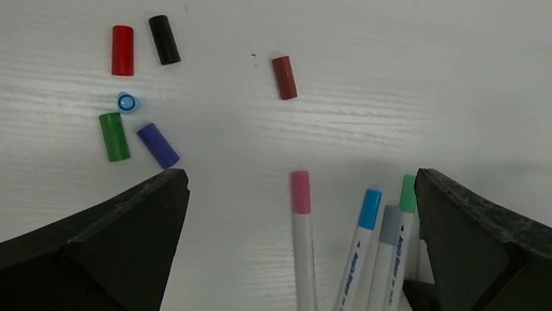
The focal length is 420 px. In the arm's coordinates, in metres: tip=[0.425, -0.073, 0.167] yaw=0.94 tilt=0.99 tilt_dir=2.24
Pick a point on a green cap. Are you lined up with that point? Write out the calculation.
Green cap: pixel (407, 200)
Spot straight below the gripper: (226, 163)
Gap right in the picture ~ 0.145 m
Gap up in the picture ~ -0.031 m
Picture right, in the arm's axes = (cos(yaw), sin(yaw)) = (cos(0.94), sin(0.94)) = (0.590, 0.808)
Picture up, in the arm's axes = (-sin(yaw), cos(yaw)) = (-0.808, 0.590)
Move = gap right * picture right + gap up * picture up = 0.145 * (0.590, 0.808) + (-0.031) * (-0.808, 0.590) = (0.111, 0.099) m
Target = tip + move = (0.425, -0.073) + (0.111, 0.099) = (0.536, 0.026) m
Distance to move = sqrt(0.111**2 + 0.099**2) = 0.149 m
Lined up (within 0.02 m)? 0.149 >= 0.02, so no
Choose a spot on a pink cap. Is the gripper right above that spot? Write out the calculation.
Pink cap: pixel (298, 177)
Spot straight below the gripper: (226, 163)
Gap right in the picture ~ 0.051 m
Gap up in the picture ~ -0.011 m
Picture right, in the arm's axes = (cos(yaw), sin(yaw)) = (cos(0.94), sin(0.94)) = (0.590, 0.808)
Picture up, in the arm's axes = (-sin(yaw), cos(yaw)) = (-0.808, 0.590)
Move = gap right * picture right + gap up * picture up = 0.051 * (0.590, 0.808) + (-0.011) * (-0.808, 0.590) = (0.039, 0.035) m
Target = tip + move = (0.425, -0.073) + (0.039, 0.035) = (0.464, -0.038) m
Distance to move = sqrt(0.039**2 + 0.035**2) = 0.052 m
Lined up (within 0.02 m)? 0.052 >= 0.02, so no
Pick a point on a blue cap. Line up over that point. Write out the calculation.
Blue cap: pixel (372, 198)
Spot straight below the gripper: (226, 163)
Gap right in the picture ~ 0.113 m
Gap up in the picture ~ -0.029 m
Picture right, in the arm's axes = (cos(yaw), sin(yaw)) = (cos(0.94), sin(0.94)) = (0.590, 0.808)
Picture up, in the arm's axes = (-sin(yaw), cos(yaw)) = (-0.808, 0.590)
Move = gap right * picture right + gap up * picture up = 0.113 * (0.590, 0.808) + (-0.029) * (-0.808, 0.590) = (0.090, 0.074) m
Target = tip + move = (0.425, -0.073) + (0.090, 0.074) = (0.515, 0.001) m
Distance to move = sqrt(0.090**2 + 0.074**2) = 0.117 m
Lined up before the move (within 0.02 m)? 0.117 >= 0.02, so no
